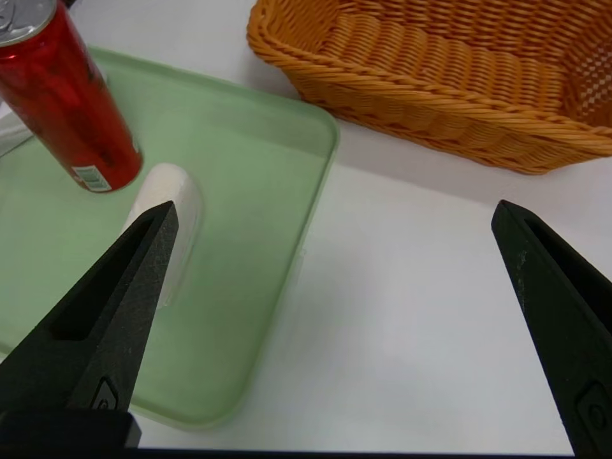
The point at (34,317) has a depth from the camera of 28.5 cm.
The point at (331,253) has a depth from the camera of 31.6 cm.
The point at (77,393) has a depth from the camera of 6.2 cm.
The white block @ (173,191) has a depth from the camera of 26.8 cm.
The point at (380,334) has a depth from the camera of 29.0 cm.
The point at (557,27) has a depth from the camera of 37.4 cm.
